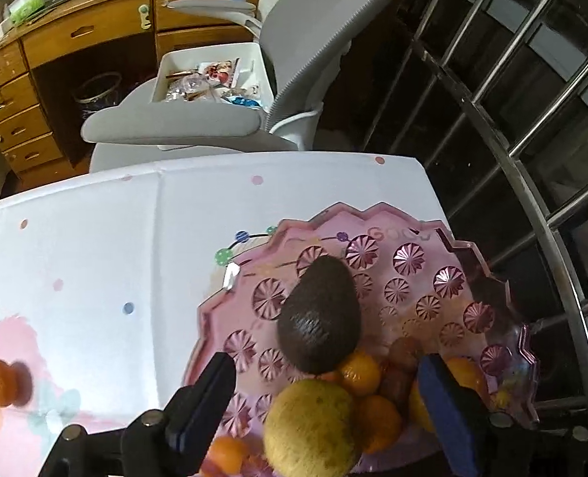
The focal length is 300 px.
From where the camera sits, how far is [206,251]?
0.878ft

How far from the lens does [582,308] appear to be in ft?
0.743

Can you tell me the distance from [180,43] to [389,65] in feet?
2.092

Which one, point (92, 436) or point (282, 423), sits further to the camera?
point (282, 423)

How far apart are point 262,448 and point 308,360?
0.069 metres

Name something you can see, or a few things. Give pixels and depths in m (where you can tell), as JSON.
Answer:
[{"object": "wooden desk", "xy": [93, 30]}, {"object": "yellow-green pear", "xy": [310, 431], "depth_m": 0.139}, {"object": "grey office chair", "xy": [187, 119], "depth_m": 0.331}, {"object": "dark avocado", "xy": [320, 316], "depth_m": 0.179}, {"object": "pink cut-glass fruit plate", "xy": [429, 237]}]

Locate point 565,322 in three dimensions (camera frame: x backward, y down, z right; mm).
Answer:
(-250, 90, 332)

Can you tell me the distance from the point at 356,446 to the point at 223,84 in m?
0.746

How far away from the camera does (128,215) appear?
27.4 cm

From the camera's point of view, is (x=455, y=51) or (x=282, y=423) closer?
(x=282, y=423)

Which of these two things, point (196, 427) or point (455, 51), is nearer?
point (196, 427)

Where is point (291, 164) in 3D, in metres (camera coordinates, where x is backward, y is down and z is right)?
(-0.333, -0.083, -0.004)

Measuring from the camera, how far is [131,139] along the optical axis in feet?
1.018

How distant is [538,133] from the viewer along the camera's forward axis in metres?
0.287

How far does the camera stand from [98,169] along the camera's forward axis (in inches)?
21.56

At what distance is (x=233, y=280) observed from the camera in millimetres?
186

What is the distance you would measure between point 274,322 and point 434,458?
0.156 metres

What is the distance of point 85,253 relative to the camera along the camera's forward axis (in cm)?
24.9
